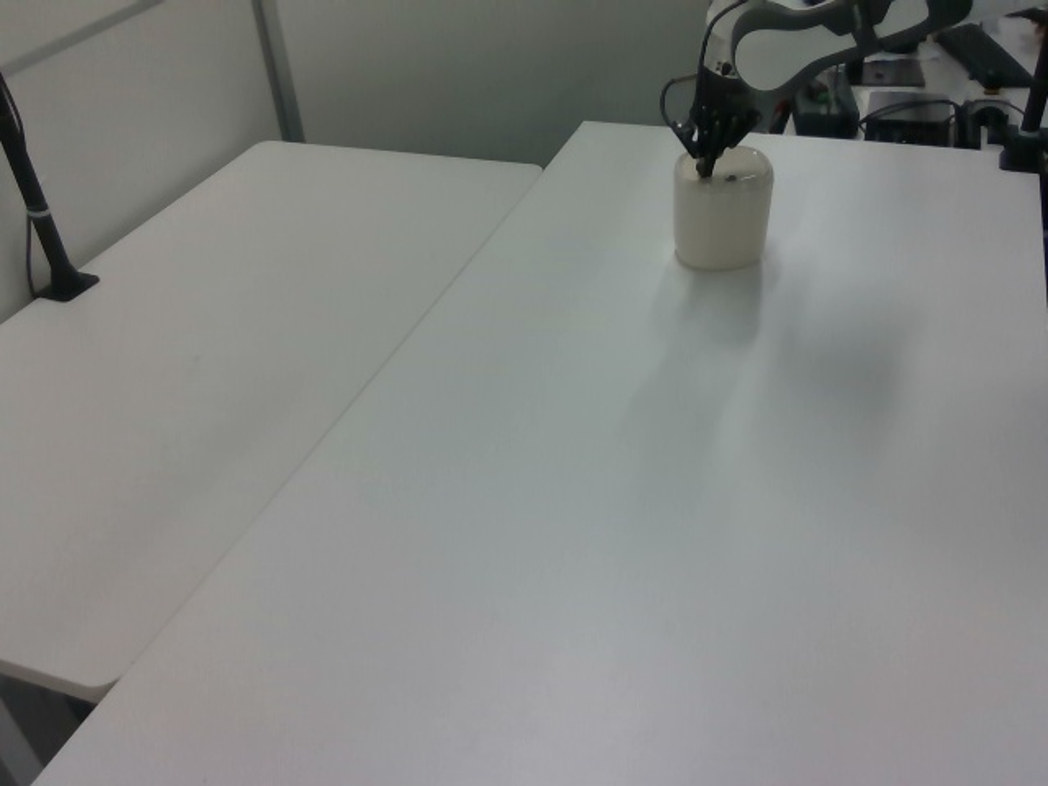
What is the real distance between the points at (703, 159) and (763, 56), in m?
0.303
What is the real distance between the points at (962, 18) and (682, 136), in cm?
40.8
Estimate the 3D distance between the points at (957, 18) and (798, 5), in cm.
17.2
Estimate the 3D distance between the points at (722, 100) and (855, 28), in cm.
26.8
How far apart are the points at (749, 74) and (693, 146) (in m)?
0.241
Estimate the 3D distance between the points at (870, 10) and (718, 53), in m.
0.246
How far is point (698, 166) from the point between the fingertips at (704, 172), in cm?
2.2
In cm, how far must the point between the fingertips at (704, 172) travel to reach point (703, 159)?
3.6
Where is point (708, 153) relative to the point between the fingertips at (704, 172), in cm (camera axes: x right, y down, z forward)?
-0.4, -1.6, -4.8
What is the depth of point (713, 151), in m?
1.342
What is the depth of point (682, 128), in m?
1.298
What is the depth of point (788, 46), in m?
1.038
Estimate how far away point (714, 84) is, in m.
1.235
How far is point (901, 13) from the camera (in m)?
0.960
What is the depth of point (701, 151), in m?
1.333
